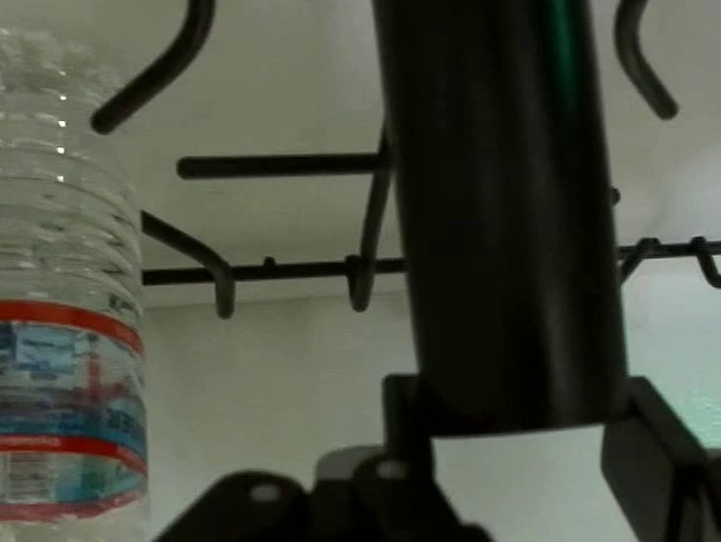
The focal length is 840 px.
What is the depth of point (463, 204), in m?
0.145
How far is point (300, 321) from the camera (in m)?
0.428
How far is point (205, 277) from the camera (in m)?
0.372
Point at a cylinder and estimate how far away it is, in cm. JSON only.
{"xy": [494, 119], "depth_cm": 14.2}
